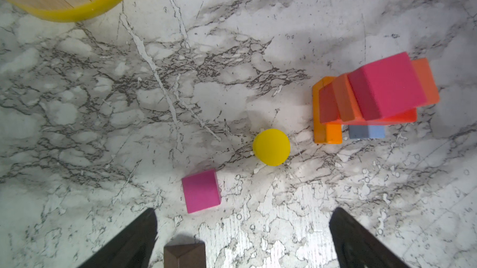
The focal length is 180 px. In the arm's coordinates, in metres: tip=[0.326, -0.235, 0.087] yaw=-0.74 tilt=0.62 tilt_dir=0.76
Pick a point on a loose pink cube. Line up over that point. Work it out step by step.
Loose pink cube: at (201, 191)
Where the gripper would land: (236, 186)
Error right in the image: about -0.033 m
Error up in the image: about 0.000 m
Image right, in the arm's axes = (cos(yaw), sin(yaw)) = (cos(-0.74), sin(-0.74)) = (0.738, -0.674)
Image up, in the arm's axes = (-sin(yaw), cos(yaw)) = (0.674, 0.738)
Move = error right * image right + error up * image up = -0.033 * (0.738, -0.674) + 0.000 * (0.674, 0.738) = (-0.024, 0.022) m
New position = tip + move = (0.326, -0.235) + (-0.024, 0.022) = (0.302, -0.213) m
Distance to move = sqrt((-0.024)^2 + 0.022^2) = 0.033 m
Lined up to begin with (within 0.02 m)? 0.033 >= 0.02, so no
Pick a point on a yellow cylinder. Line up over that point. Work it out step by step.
Yellow cylinder: at (271, 147)
Where the gripper would land: (236, 186)
Error right in the image: about 0.029 m
Error up in the image: about 0.036 m
Image right, in the arm's axes = (cos(yaw), sin(yaw)) = (cos(-0.74), sin(-0.74)) = (0.738, -0.674)
Image up, in the arm's axes = (-sin(yaw), cos(yaw)) = (0.674, 0.738)
Move = error right * image right + error up * image up = 0.029 * (0.738, -0.674) + 0.036 * (0.674, 0.738) = (0.046, 0.007) m
New position = tip + move = (0.326, -0.235) + (0.046, 0.007) = (0.372, -0.228) m
Distance to move = sqrt(0.046^2 + 0.007^2) = 0.047 m
Lined up to begin with (within 0.02 m)? 0.047 >= 0.02, so no
